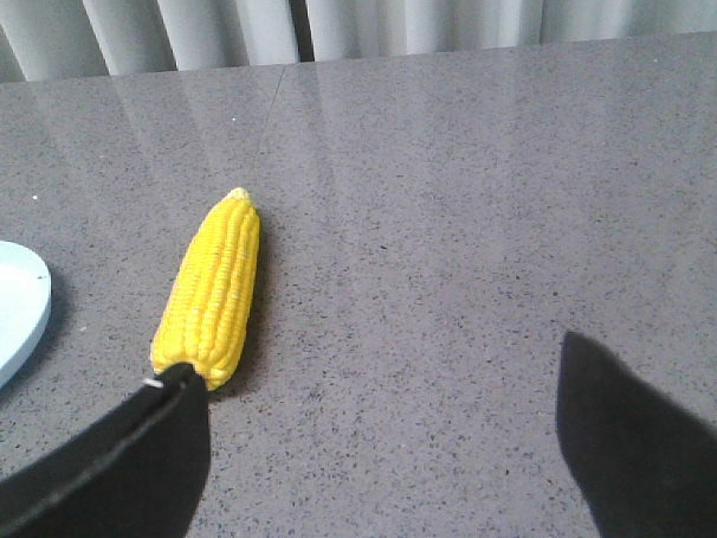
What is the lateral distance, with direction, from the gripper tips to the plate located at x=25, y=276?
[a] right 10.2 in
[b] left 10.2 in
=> b
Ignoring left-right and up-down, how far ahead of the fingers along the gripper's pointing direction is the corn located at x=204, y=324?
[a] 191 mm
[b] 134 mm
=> a
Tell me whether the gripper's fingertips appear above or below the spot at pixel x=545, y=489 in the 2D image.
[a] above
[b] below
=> a
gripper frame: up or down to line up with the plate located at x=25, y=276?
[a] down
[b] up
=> a
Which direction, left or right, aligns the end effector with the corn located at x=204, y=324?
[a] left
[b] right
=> a
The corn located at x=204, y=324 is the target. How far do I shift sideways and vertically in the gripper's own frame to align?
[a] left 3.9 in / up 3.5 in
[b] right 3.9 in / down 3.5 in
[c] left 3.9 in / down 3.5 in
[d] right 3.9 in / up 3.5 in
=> c
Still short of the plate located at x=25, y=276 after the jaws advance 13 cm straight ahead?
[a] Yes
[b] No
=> a
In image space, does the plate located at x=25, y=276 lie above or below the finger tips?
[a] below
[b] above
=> b
